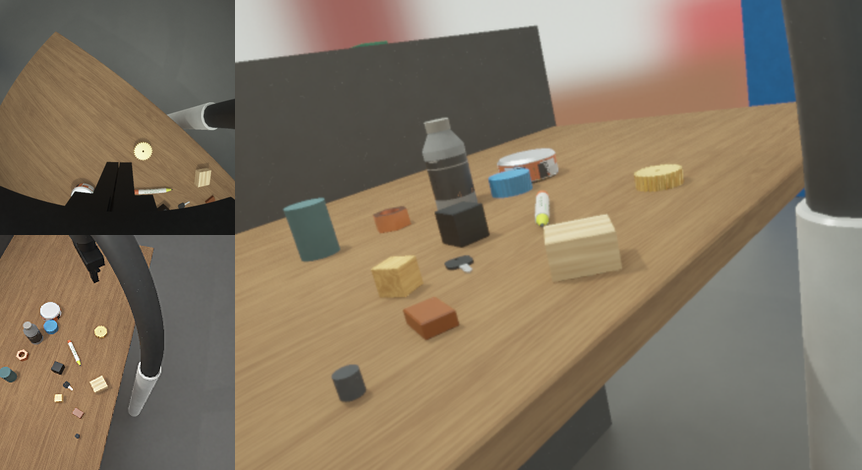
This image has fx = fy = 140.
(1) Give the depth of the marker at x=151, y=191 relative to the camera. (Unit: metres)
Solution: 0.378
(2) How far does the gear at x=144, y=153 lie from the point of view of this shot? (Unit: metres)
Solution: 0.383
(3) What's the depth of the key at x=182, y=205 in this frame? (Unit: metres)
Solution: 0.377
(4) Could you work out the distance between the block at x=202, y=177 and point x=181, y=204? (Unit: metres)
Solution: 0.123
